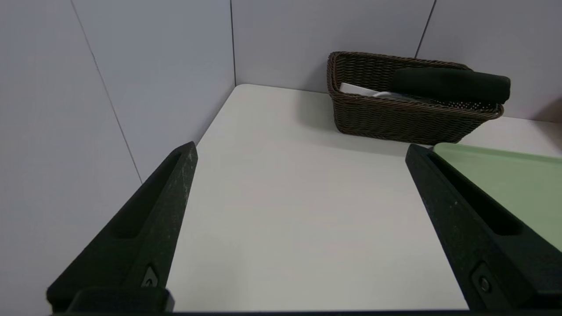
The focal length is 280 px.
Prompt: Looking at this photo, what's the depth of the surface at (153, 168)? (in m)
Response: Somewhere near 0.402 m.

Prompt: Can you tell if the surface at (142, 206) is more than 0.2 m away from the camera? Write 1 for yes and 0 for no.
Response: 0

Prompt: Please tell me the depth of the surface at (505, 280) as seen from the camera. (in m)
Response: Estimated at 0.069 m.

